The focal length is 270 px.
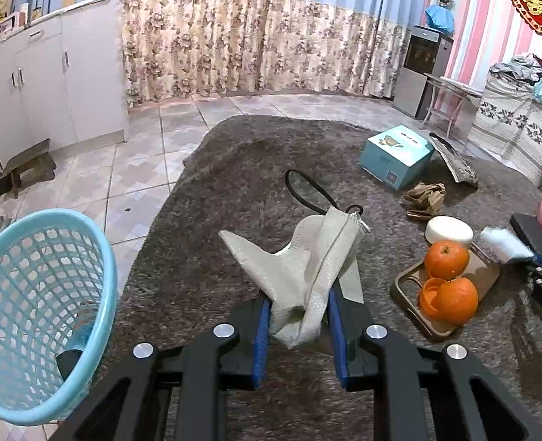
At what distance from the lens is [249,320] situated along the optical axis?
8.6 centimetres

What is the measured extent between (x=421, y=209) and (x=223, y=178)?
24.5cm

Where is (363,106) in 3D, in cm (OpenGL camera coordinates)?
(88.9, 112.7, -233.9)

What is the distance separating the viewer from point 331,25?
1938 millimetres

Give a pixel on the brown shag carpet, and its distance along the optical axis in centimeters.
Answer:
(255,157), 34.7 centimeters

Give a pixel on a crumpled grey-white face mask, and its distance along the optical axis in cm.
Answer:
[311, 261], 12.1 cm

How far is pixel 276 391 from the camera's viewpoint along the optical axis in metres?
0.15

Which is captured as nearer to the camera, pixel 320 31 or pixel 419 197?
pixel 419 197

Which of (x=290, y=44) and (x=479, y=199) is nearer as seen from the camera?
(x=479, y=199)

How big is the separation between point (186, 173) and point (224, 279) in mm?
174

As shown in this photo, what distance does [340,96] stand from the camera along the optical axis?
2468 mm

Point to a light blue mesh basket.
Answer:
(32,286)

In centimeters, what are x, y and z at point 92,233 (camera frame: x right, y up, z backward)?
(-18.9, -1.4, -23.5)

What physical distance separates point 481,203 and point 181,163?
126.9 cm

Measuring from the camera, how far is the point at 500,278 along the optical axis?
0.728ft

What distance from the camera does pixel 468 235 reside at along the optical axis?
0.780ft

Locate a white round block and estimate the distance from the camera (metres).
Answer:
(448,230), 0.247 metres

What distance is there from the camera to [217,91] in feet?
6.74

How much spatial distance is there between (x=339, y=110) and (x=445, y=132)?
1143mm

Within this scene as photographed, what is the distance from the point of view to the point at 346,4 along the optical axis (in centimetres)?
179.5

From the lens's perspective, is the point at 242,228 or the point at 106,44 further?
the point at 106,44
